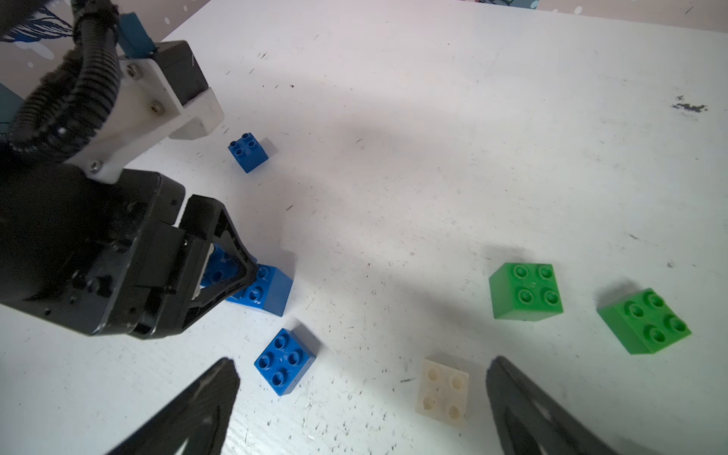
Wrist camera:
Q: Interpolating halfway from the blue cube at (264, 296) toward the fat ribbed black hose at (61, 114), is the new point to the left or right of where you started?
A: left
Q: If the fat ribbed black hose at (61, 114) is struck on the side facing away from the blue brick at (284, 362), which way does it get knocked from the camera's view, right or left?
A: right
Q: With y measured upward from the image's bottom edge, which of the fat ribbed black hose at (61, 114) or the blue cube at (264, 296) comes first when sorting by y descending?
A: the fat ribbed black hose
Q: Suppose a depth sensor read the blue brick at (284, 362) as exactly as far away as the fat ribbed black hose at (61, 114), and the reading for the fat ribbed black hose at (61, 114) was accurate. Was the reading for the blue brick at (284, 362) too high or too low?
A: too low
